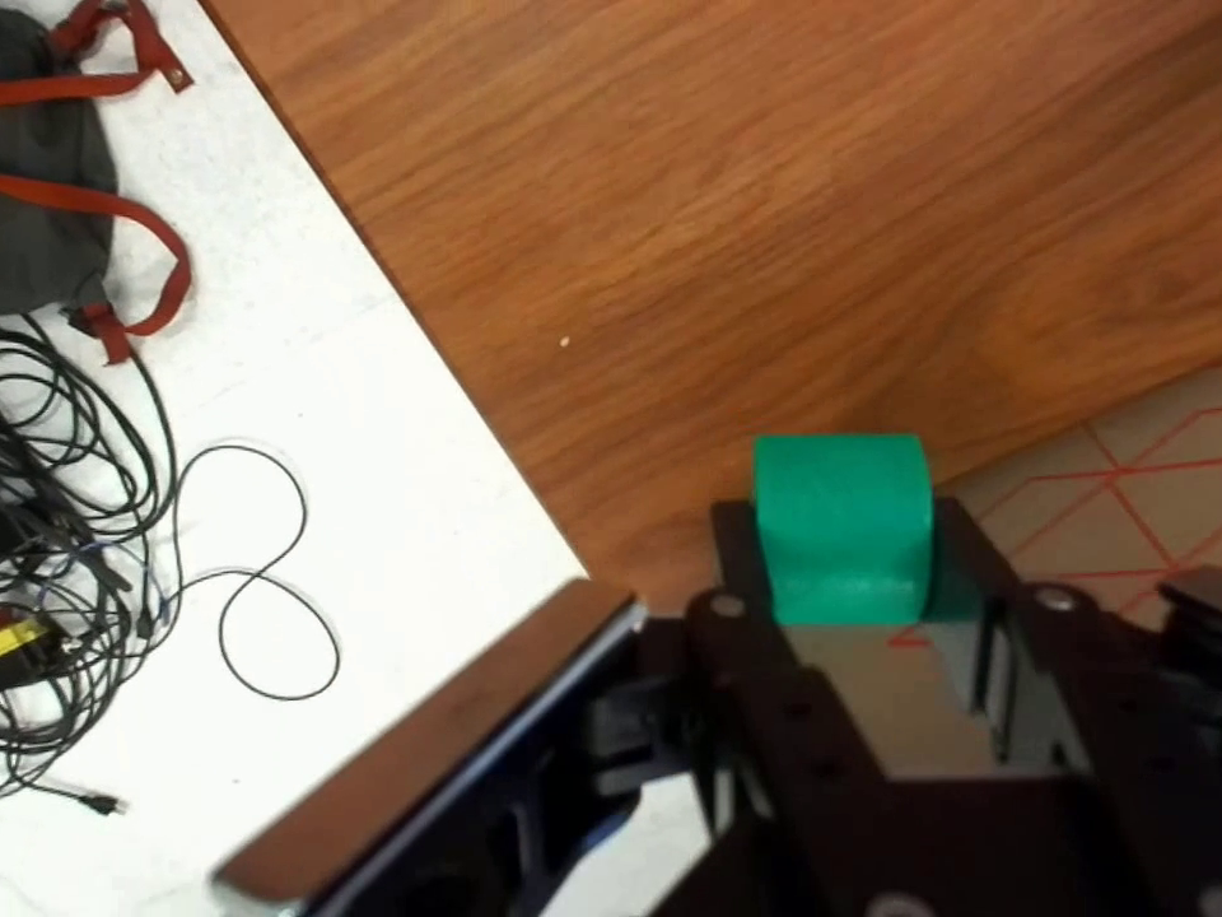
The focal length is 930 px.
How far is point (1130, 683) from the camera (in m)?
0.102
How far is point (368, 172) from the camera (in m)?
0.256
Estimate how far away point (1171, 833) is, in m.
0.078
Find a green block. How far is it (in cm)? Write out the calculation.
Pixel: (839, 485)
Opposite edges: (843, 436), (843, 624)
Size in pixels = 624 - 436 = 188 px
Real size ≈ 3.3 cm
Distance = focal length · real size / size in pixels = 930 · 3.3 / 188 = 16.3 cm
